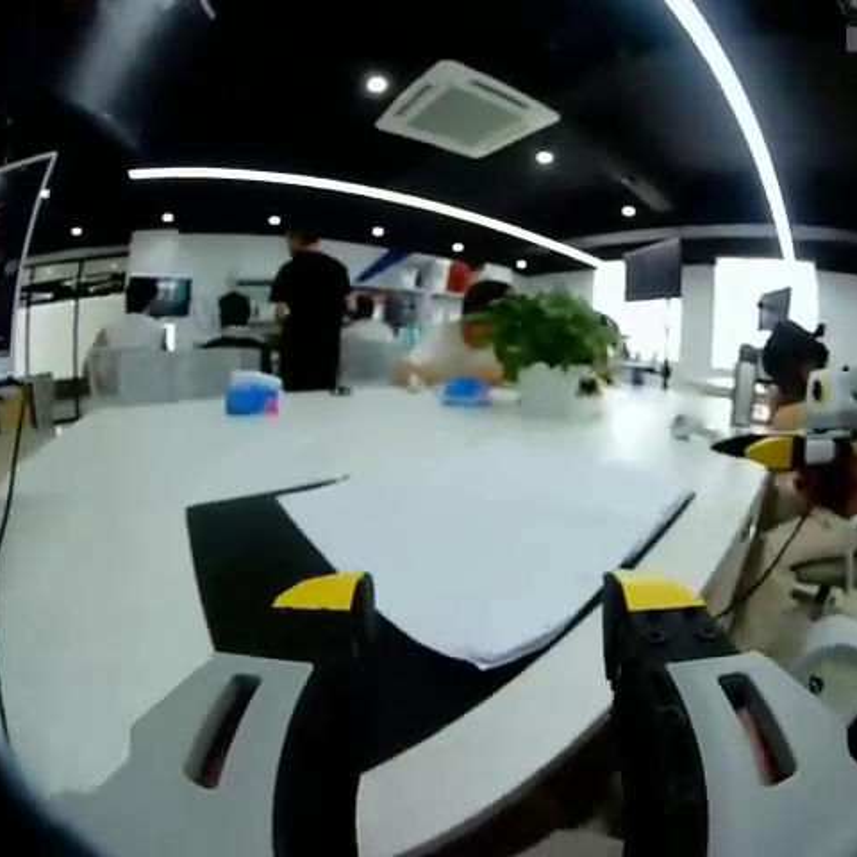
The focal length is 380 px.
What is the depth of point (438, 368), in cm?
141.1
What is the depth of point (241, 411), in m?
0.73
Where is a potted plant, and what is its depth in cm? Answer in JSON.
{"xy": [554, 340], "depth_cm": 82.0}
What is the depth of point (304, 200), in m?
4.05
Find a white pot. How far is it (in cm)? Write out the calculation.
Pixel: (549, 388)
Endpoints: (521, 387), (576, 394)
Apparent size = sqrt((576 - 521)^2 + (394 - 387)^2) = 55 px
Real size: about 13.8 cm
Distance from the camera = focal length * real size / apparent size = 380 * 13.8 / 55 = 95.3 cm
